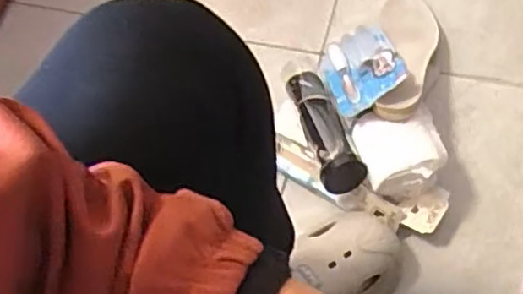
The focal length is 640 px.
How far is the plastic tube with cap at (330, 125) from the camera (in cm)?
73.8
